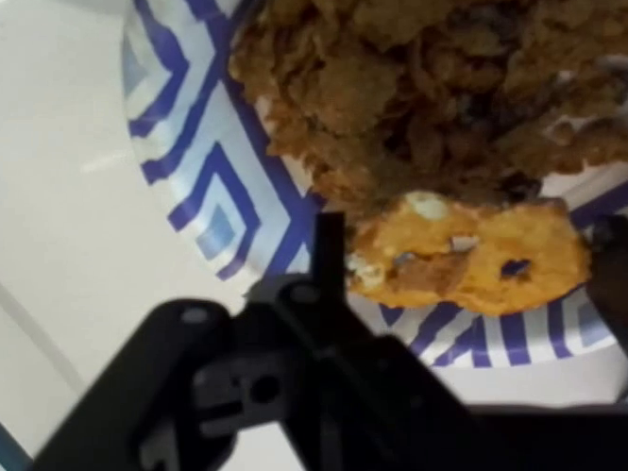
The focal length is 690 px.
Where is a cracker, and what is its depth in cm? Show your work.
Position in the image: (548, 244)
Edges: (450, 294), (575, 231)
Size in pixels = √((575 − 450)² + (294 − 231)²) = 140 px
Actual size ≈ 3.1 cm
Depth = focal length × actual size ÷ size in pixels = 690 × 3.1 ÷ 140 = 15.3 cm
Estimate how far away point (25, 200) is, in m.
0.235
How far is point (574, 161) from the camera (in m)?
0.178
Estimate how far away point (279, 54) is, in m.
0.162
